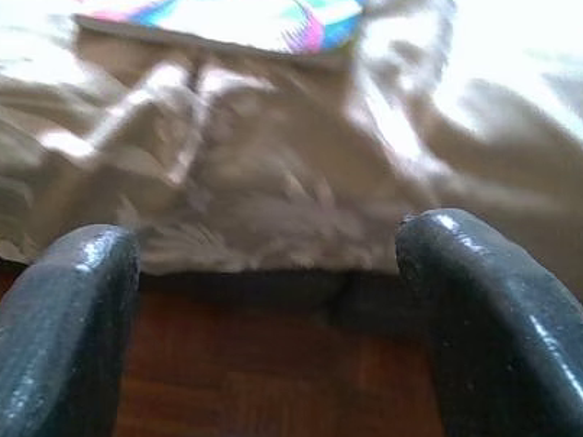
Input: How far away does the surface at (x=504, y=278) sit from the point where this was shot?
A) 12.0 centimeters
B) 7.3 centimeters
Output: B
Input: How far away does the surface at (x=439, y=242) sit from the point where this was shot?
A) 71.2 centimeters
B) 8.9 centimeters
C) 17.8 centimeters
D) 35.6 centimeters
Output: B
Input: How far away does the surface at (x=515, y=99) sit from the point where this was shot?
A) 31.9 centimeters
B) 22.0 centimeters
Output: A
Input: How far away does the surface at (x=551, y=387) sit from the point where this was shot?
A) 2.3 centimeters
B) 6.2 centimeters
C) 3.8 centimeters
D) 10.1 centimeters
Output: B
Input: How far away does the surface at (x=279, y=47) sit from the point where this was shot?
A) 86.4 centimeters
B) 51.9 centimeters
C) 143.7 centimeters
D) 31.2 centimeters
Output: D
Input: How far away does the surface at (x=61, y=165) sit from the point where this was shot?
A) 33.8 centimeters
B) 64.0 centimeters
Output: A
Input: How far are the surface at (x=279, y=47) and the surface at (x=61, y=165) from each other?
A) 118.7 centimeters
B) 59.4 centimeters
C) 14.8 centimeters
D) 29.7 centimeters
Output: C
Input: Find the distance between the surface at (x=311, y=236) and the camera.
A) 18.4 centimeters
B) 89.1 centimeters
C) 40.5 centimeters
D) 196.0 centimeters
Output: C
